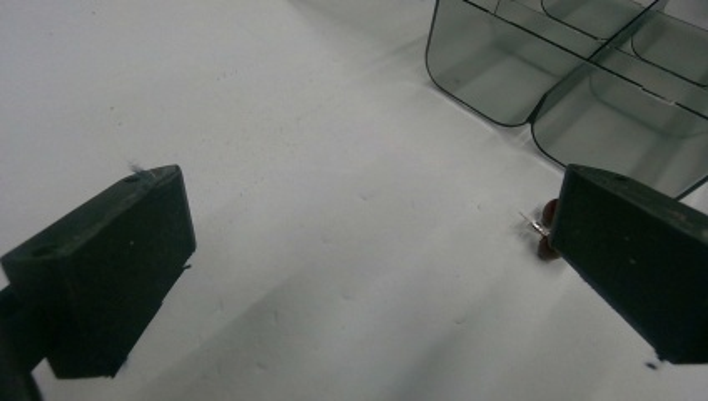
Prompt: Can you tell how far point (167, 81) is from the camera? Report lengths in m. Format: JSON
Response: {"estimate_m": 0.171}

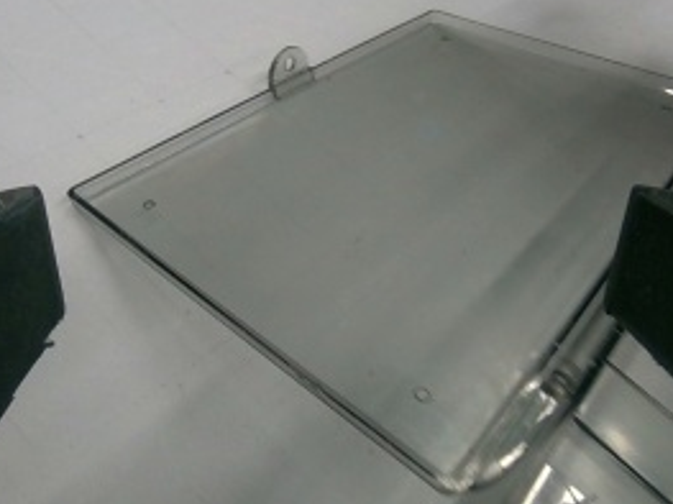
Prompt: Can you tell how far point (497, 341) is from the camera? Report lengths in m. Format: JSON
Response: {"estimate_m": 0.167}

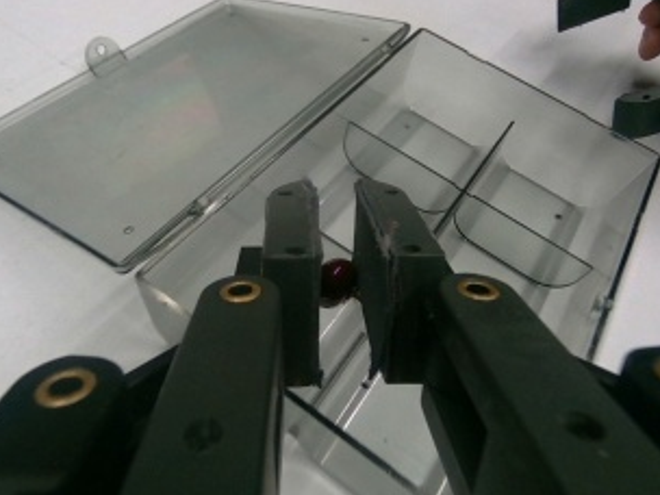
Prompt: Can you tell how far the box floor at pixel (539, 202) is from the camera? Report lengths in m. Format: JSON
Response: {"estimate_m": 0.241}

